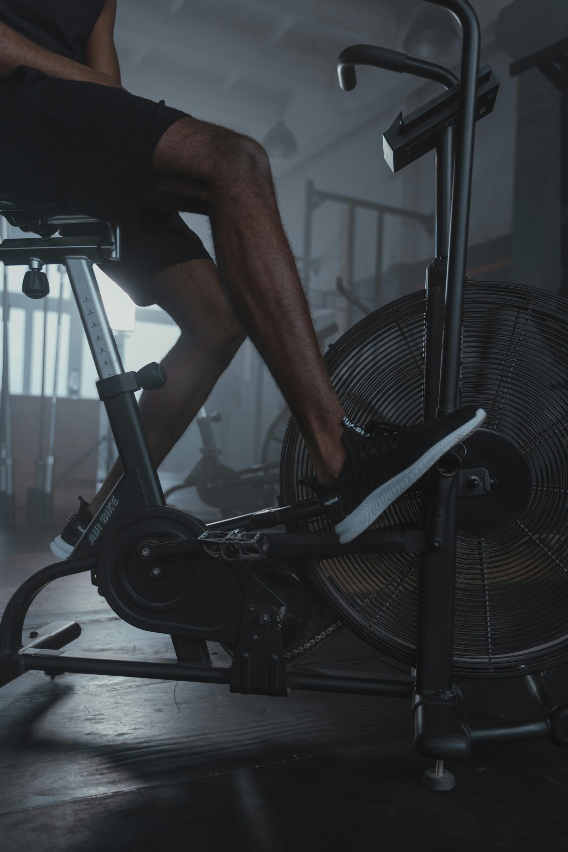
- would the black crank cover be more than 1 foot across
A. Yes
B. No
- B
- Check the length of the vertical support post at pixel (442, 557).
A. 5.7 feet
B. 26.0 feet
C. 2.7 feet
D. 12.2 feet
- C
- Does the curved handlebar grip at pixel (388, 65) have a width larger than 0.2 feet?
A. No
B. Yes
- A
